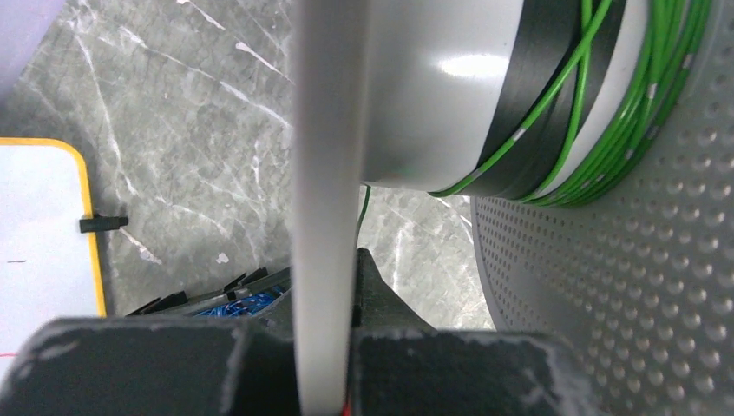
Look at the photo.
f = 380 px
**Question:** Please tell me the depth of the hub at (434, 86) as seen from the camera.
[A] 4.2 centimetres
[B] 7.2 centimetres
**Answer:** [B] 7.2 centimetres

**Question:** For pixel (210, 298) and pixel (411, 24), whose distance to the camera is larger?
[A] pixel (210, 298)
[B] pixel (411, 24)
**Answer:** [A] pixel (210, 298)

**Question:** What's the depth to pixel (117, 333)?
[A] 3.4 centimetres
[B] 1.6 centimetres
**Answer:** [A] 3.4 centimetres

**Question:** When you look at this picture and think about how far things are from the camera, which would you say is nearer, pixel (597, 98) or pixel (103, 102)?
[A] pixel (103, 102)
[B] pixel (597, 98)
**Answer:** [B] pixel (597, 98)

**Question:** Measure pixel (210, 298) to the hub at (434, 86), straight line.
[A] 28.9 centimetres
[B] 57.7 centimetres
**Answer:** [A] 28.9 centimetres

**Question:** i need the depth for pixel (167, 168)
[A] 37.0 centimetres
[B] 8.3 centimetres
[C] 3.9 centimetres
[D] 17.5 centimetres
**Answer:** [A] 37.0 centimetres

**Question:** Could you check if pixel (196, 289) is closer to the camera than 90 centimetres?
[A] Yes
[B] No
**Answer:** [A] Yes

